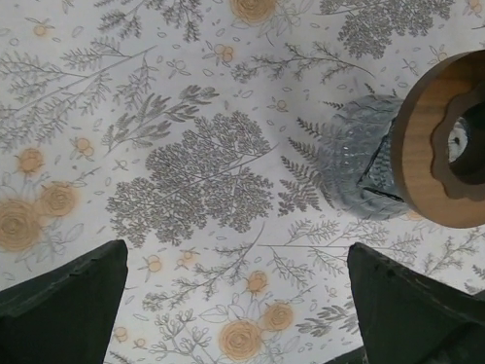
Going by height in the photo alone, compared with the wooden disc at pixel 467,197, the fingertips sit lower.
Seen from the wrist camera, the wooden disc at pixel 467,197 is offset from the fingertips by 133mm right.
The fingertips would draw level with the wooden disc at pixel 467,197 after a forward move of 60mm.
